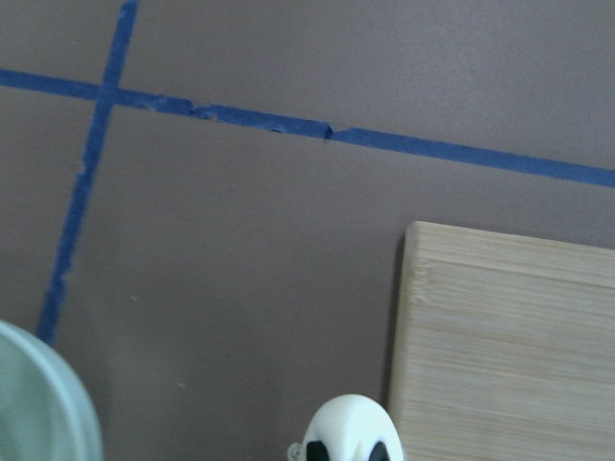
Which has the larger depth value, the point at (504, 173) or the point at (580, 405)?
the point at (504, 173)
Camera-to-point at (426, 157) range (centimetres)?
24.9cm
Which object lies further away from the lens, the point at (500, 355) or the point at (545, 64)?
the point at (545, 64)
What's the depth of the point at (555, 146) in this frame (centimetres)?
25.0cm
